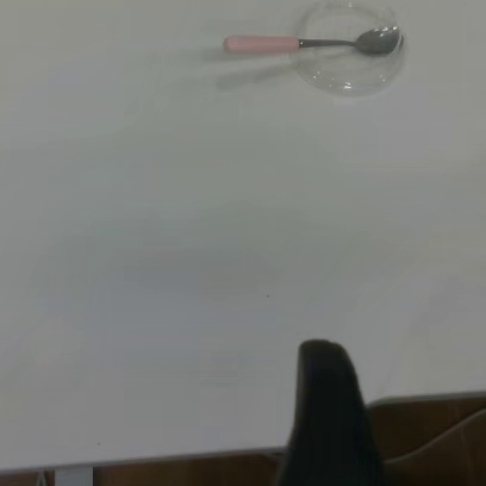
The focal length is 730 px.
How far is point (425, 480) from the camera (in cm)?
119.3
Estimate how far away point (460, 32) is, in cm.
58.4
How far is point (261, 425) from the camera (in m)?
0.457
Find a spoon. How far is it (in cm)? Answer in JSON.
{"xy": [379, 41], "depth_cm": 58.1}
